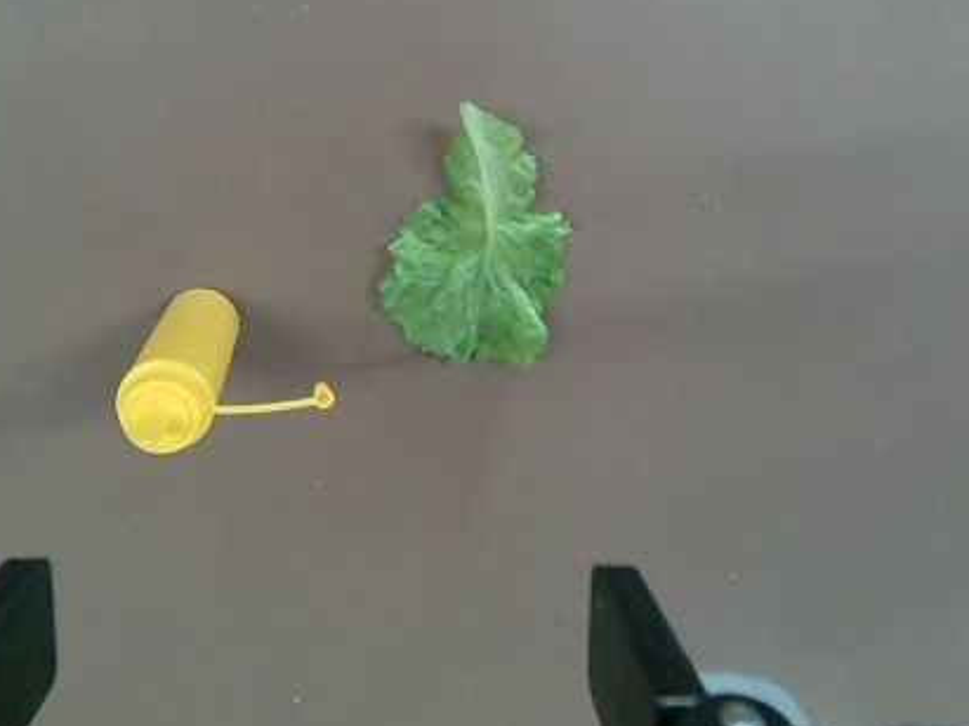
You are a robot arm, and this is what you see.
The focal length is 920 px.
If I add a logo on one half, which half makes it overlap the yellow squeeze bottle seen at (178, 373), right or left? left
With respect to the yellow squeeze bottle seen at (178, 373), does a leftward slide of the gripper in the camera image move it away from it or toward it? toward it
